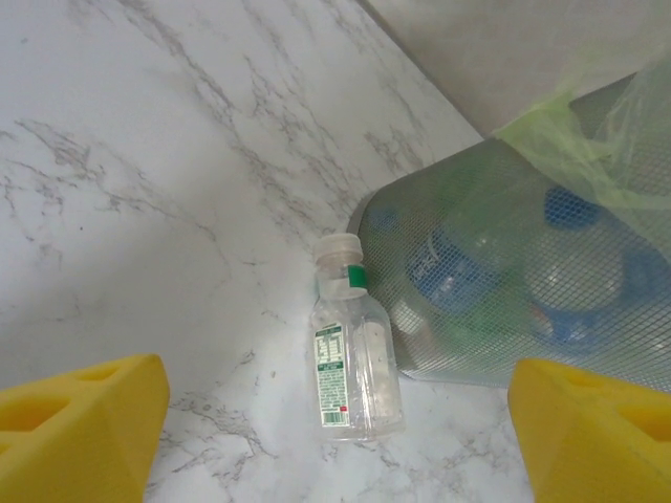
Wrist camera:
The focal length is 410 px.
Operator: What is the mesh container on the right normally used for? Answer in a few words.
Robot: Holding rubbish
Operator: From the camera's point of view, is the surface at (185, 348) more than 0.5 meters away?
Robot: No.
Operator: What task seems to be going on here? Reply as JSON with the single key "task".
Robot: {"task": "picking up an empty plastic bottle, probably to put it in the bin"}
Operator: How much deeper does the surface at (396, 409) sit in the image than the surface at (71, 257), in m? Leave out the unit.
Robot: 0.075
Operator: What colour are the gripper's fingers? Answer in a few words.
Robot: Yellow
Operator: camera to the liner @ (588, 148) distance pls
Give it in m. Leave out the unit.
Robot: 0.232
